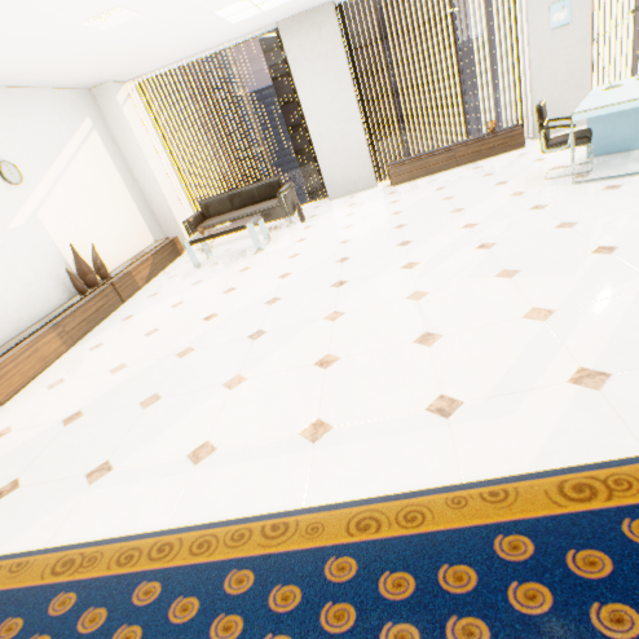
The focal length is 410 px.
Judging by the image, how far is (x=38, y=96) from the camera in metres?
6.63

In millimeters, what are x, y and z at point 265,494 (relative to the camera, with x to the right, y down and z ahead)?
(-270, 902, 2070)

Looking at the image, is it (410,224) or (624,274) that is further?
(410,224)

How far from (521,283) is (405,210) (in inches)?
131

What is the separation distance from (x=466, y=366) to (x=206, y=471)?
1667 millimetres

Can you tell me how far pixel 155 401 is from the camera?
3.36 meters

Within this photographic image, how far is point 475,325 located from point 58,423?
3459 millimetres

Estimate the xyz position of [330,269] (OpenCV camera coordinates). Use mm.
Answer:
(144, -558, 4878)

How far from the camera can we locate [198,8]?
550 cm

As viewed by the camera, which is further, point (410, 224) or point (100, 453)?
point (410, 224)

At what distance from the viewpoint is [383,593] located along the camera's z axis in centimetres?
143

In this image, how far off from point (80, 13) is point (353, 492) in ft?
17.2

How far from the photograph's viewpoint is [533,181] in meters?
5.45

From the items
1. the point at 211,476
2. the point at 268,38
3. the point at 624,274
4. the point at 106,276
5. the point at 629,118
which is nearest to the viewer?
the point at 211,476

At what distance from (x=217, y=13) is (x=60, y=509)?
621 centimetres

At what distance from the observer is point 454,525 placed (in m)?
1.57

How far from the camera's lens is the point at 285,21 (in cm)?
748

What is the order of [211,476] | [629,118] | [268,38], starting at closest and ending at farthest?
[211,476], [629,118], [268,38]

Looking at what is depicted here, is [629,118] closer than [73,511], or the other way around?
[73,511]

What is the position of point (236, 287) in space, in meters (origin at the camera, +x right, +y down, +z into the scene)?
(-1.04, -0.38, 5.41)

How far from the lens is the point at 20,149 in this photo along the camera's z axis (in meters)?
6.03

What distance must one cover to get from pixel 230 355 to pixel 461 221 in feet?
10.2

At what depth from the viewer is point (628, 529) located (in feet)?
4.38
